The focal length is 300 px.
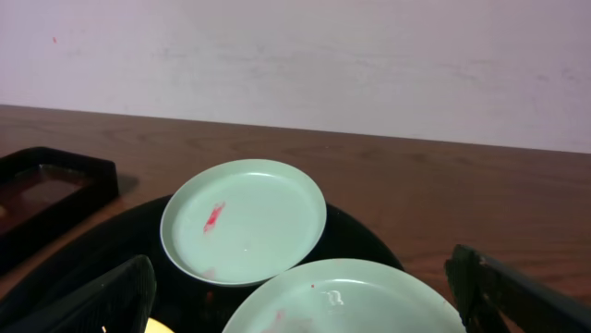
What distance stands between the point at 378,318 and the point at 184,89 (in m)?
0.57

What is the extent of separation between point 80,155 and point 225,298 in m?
0.33

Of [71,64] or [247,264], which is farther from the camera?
[71,64]

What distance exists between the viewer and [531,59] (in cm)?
50.7

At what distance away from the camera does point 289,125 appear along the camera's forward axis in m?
0.63

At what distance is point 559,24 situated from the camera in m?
0.48

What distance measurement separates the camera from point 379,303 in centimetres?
26.3

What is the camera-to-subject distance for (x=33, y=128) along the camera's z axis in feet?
2.11

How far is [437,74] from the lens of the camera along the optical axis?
0.54 metres

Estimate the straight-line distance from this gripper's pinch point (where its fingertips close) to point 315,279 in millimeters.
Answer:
200

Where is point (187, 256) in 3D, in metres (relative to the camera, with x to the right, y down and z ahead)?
(-0.110, 0.096, 0.313)

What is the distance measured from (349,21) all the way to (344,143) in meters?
0.21

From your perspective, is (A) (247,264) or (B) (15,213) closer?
(A) (247,264)

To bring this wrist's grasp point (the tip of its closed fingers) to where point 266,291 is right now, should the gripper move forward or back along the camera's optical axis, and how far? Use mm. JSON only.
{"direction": "forward", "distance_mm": 170}

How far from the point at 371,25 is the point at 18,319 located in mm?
587

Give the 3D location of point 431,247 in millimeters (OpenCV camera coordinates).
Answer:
(159, 94, 342)

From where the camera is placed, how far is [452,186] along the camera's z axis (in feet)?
1.48

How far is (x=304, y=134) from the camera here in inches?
23.98

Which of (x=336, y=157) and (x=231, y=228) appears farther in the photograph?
(x=336, y=157)

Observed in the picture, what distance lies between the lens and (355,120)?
599 millimetres

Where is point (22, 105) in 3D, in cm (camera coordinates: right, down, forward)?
(-69.3, -15.2, 76.0)

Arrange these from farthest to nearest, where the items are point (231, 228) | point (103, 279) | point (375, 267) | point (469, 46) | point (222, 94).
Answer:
point (222, 94)
point (469, 46)
point (231, 228)
point (375, 267)
point (103, 279)

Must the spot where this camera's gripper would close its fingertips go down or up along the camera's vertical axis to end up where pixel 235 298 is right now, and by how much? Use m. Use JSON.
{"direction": "down", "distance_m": 0.089}

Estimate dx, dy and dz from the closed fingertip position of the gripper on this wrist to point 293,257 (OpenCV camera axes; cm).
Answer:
(0.1, 5.9, 21.1)

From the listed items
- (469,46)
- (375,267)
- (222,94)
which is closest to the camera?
(375,267)

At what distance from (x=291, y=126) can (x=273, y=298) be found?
0.42 m

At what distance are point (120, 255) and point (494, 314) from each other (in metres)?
0.34
